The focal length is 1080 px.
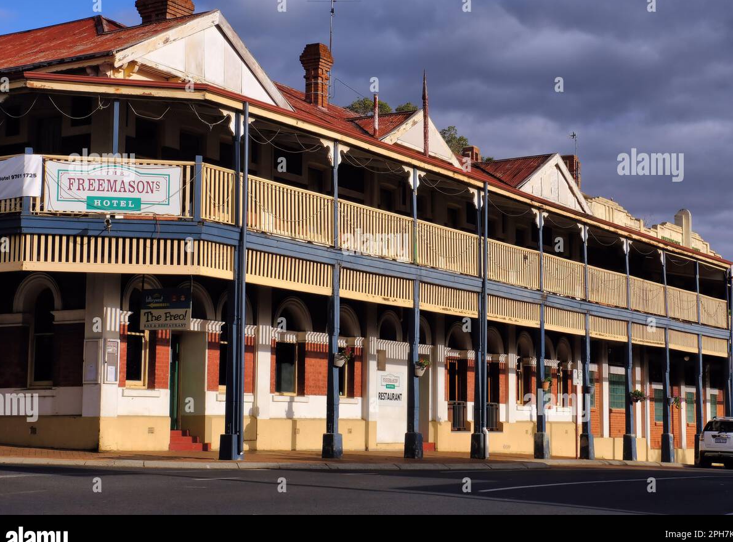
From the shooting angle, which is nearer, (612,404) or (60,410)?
(60,410)

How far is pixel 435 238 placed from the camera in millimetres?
27036

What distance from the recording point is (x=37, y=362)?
2341 cm

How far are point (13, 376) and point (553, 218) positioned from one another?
16804mm

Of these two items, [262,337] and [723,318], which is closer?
[262,337]

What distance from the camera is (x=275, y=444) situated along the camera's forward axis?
2510cm

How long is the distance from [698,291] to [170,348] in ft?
73.2

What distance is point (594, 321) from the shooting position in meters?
33.6

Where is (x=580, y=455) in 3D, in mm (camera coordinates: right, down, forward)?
(6418, 5532, 32436)

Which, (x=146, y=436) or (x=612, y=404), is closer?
(x=146, y=436)

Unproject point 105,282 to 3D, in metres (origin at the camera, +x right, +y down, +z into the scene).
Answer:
(-5.34, 0.23, 22.25)

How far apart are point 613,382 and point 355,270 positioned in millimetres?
18066

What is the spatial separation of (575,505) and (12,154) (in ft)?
50.4

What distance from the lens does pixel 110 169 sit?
20669 mm

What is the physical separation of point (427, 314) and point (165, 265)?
11.6m

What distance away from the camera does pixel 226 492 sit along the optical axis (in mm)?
13711

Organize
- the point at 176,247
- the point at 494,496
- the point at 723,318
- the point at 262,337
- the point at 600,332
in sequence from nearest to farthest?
the point at 494,496, the point at 176,247, the point at 262,337, the point at 600,332, the point at 723,318

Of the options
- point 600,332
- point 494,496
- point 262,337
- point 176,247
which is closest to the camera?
point 494,496

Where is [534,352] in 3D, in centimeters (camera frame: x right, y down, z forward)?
(556, 269, 3573)

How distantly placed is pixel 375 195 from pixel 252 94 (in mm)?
4195

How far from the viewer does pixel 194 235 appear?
2064 centimetres

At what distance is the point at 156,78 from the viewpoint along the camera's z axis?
24.4 m

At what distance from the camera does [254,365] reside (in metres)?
24.9
